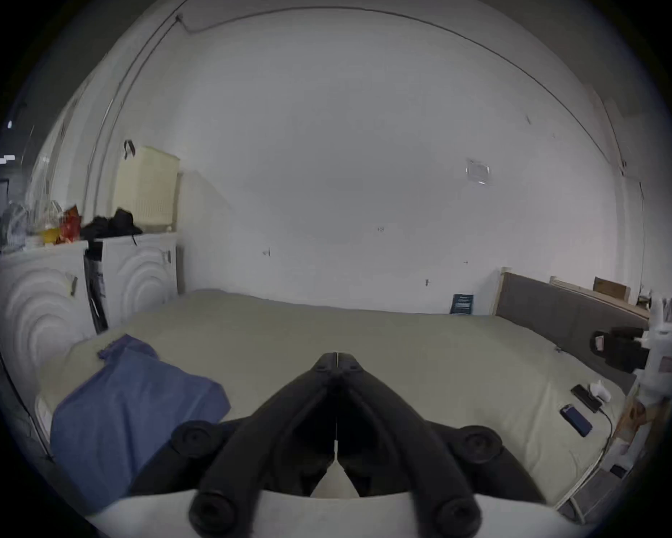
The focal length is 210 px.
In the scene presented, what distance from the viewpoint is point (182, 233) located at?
112.6 centimetres

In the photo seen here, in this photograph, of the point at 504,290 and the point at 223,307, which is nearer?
the point at 223,307

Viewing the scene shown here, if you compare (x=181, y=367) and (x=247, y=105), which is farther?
(x=247, y=105)

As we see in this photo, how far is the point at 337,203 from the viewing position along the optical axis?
1117 millimetres

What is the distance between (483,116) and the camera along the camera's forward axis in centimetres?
100.8

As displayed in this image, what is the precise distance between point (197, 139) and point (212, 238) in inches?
29.33

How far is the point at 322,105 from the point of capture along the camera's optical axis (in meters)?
1.020

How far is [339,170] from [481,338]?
1.167 meters

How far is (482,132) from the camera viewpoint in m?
1.033

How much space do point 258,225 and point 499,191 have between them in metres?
1.661

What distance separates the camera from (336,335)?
795mm

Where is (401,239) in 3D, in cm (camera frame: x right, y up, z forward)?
(38.0, 17.4, 114.9)

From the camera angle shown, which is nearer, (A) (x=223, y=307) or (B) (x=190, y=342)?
(B) (x=190, y=342)

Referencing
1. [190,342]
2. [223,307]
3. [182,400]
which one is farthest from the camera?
[223,307]

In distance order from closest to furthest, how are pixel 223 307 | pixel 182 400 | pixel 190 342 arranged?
pixel 182 400 → pixel 190 342 → pixel 223 307

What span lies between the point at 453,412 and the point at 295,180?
1248 millimetres

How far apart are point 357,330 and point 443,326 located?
47.7 cm

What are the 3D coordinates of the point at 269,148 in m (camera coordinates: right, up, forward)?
(-0.404, 0.727, 1.061)

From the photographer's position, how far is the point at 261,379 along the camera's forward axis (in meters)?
0.472

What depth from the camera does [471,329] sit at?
0.905 m

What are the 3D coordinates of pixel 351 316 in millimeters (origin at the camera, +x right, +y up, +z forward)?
(77, -243, 1018)

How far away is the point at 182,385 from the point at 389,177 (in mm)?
1295

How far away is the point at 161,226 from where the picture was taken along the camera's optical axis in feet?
3.150
